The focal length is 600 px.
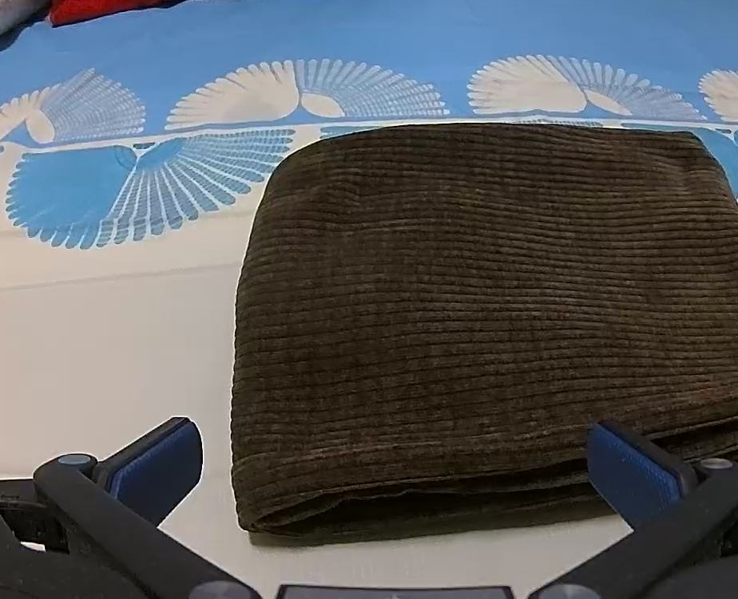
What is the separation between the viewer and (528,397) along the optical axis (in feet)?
0.850

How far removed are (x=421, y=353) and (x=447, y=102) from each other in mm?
373

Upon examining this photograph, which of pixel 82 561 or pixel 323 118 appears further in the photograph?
pixel 323 118

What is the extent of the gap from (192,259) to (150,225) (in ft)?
0.200

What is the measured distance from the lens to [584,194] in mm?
361

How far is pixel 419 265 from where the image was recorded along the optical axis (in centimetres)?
30.8

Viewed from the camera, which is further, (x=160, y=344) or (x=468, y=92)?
(x=468, y=92)

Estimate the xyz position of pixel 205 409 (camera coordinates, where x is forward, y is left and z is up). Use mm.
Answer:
(314, 90, -61)

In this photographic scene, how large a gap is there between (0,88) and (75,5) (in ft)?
0.761

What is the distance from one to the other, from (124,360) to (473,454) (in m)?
0.219

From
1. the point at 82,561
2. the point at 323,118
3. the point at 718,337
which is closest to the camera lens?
the point at 82,561

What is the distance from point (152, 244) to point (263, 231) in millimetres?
129

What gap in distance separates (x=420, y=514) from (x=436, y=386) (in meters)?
0.061

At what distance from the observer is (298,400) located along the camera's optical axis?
275 mm

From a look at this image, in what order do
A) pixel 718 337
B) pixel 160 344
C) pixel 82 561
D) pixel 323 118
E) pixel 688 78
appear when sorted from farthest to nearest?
pixel 688 78 → pixel 323 118 → pixel 160 344 → pixel 718 337 → pixel 82 561

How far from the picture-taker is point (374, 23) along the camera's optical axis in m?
0.735

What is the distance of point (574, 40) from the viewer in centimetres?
70.7

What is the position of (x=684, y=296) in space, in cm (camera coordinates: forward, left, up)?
(31.6, -18.6, 0.1)

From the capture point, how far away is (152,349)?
34.6 centimetres

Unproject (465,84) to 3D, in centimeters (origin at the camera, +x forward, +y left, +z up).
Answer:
(59.8, -10.1, 22.9)

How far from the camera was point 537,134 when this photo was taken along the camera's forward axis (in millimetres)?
377

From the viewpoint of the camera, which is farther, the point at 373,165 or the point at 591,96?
the point at 591,96

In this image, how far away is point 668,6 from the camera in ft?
2.781
